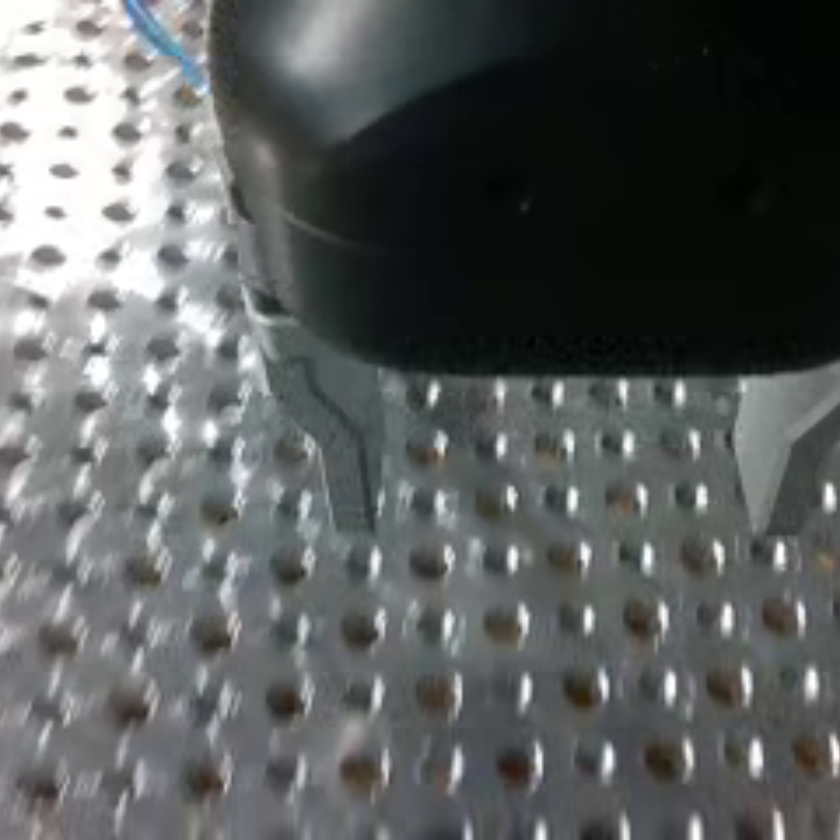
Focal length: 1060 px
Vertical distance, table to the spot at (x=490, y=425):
0.0 inches
